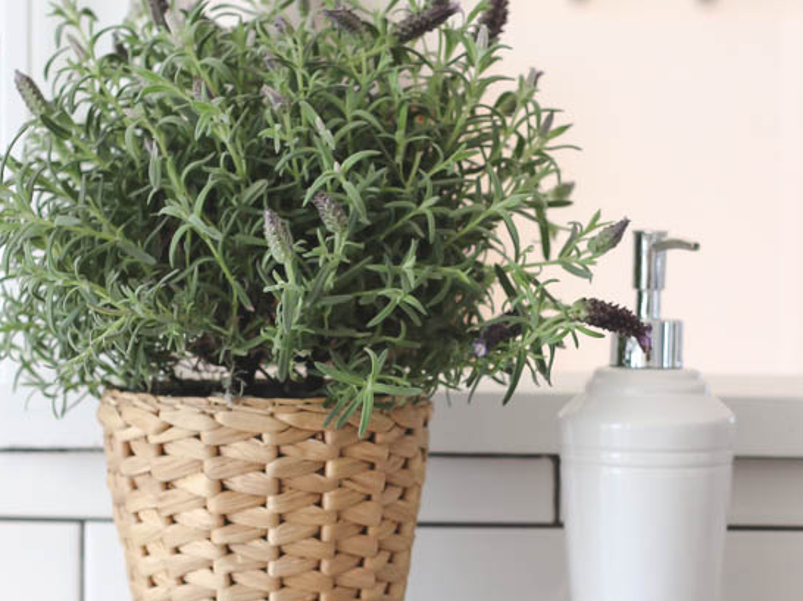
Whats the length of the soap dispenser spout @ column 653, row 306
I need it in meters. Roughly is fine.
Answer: Approx. 0.06 m
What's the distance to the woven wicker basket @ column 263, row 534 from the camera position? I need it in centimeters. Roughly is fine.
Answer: Approx. 106 cm
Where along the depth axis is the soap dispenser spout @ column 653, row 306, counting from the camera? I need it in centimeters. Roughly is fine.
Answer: Approx. 114 cm
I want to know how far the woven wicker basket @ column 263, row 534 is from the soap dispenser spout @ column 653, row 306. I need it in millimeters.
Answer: Approx. 215 mm
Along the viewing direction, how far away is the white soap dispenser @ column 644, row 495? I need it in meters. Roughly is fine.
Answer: Approx. 1.10 m
